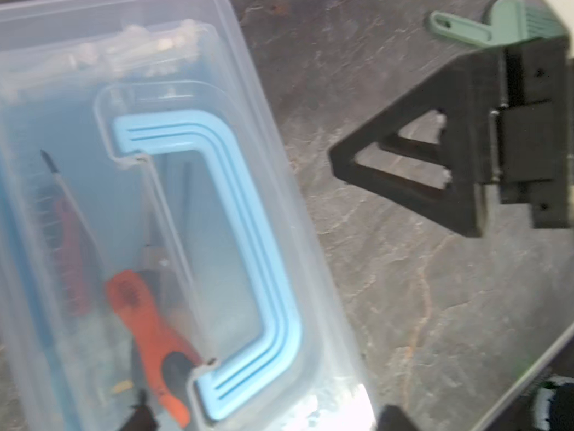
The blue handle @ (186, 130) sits 116 mm from the gripper's fingertips.
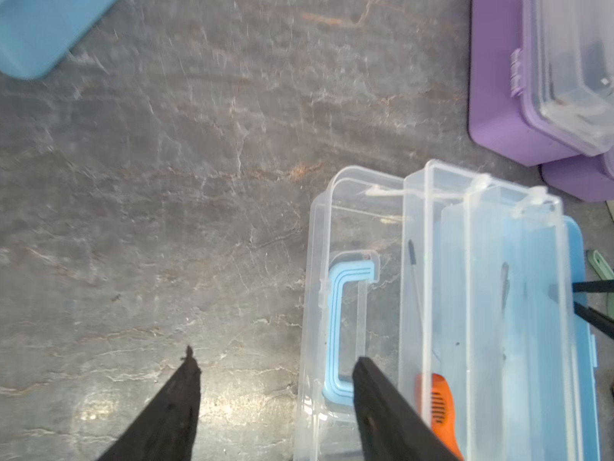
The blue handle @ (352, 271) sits 196 mm from the gripper's fingertips.
